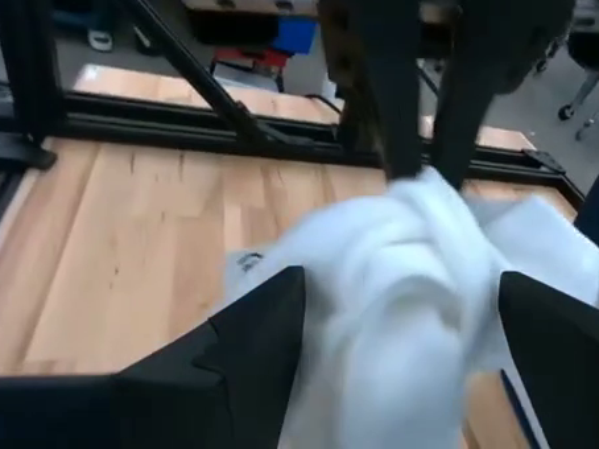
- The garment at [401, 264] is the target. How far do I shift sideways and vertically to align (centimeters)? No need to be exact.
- 0 cm left / 1 cm up
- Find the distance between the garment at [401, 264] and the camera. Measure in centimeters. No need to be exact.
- approximately 10 cm
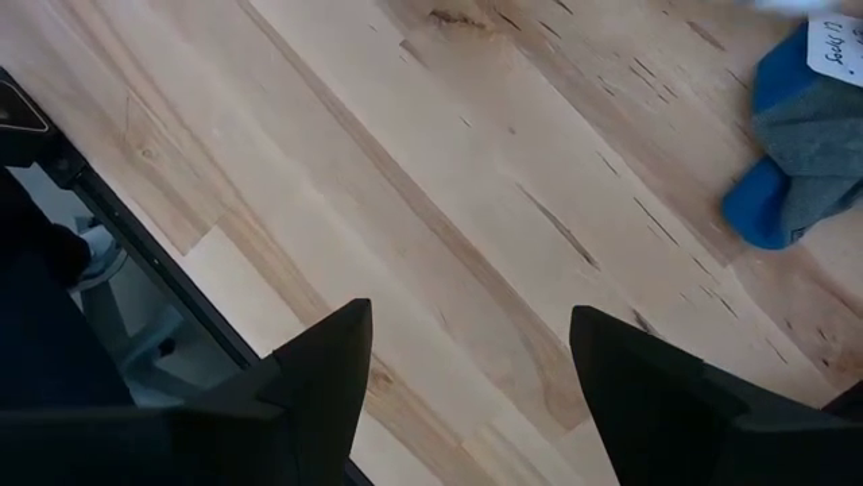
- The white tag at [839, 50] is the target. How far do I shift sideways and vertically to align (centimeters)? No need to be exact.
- 17 cm right / 7 cm up
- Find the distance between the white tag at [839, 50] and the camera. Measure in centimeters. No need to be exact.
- approximately 19 cm
